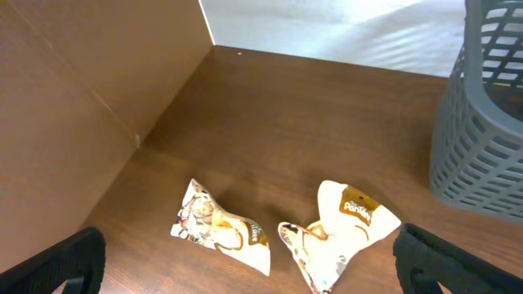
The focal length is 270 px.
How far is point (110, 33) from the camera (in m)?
0.55
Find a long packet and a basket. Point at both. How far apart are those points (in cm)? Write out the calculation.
Long packet: at (209, 227), depth ≈ 49.3 cm
Basket: at (476, 156), depth ≈ 33.5 cm
Offset across the image ≈ 39.7 cm
Depth offset = 49.3 − 33.5 = 15.8 cm
Straight-line distance = √(offset across the image² + depth offset²) = √(39.7² + 15.8²) = 42.7 cm
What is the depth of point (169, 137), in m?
0.69
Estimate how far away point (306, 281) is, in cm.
46.4
